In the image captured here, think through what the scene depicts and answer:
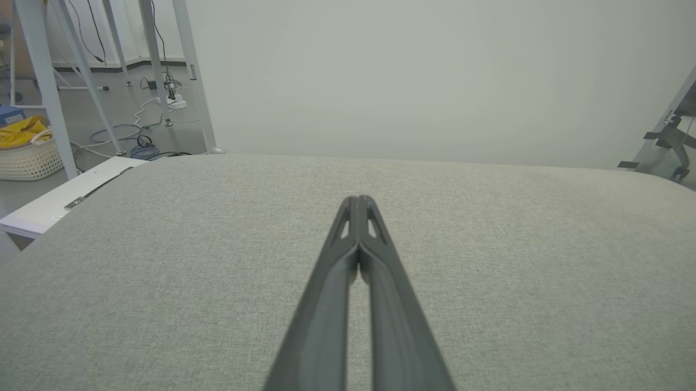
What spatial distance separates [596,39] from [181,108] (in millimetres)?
1965

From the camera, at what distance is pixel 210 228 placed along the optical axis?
298 mm

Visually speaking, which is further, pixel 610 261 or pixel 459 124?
pixel 459 124

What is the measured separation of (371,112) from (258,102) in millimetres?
279

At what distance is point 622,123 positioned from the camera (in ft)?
2.137

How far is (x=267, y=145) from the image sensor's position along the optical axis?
0.714m

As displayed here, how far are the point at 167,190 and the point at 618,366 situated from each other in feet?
1.680

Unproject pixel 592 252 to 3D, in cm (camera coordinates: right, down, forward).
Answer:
(28.1, 7.6, 29.1)

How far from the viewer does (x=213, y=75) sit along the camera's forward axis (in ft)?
2.018

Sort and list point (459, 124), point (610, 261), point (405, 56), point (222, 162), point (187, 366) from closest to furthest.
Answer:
point (187, 366)
point (610, 261)
point (222, 162)
point (405, 56)
point (459, 124)

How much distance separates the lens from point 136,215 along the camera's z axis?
0.316m

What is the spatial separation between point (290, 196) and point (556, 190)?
406mm

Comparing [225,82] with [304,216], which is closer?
[304,216]

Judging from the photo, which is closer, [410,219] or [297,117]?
[410,219]

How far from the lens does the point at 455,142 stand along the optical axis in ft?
2.274

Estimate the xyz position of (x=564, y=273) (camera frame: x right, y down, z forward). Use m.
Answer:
(0.224, 0.090, 0.265)

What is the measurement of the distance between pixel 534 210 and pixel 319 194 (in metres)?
0.290

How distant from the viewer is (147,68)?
2.461m

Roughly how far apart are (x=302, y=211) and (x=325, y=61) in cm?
40.7

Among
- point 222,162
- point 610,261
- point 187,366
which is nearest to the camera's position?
point 187,366

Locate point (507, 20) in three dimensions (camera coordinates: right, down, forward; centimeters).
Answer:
(33.3, -34.4, 53.5)

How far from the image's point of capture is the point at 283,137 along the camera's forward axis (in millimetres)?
701

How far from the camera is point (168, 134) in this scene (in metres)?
1.373
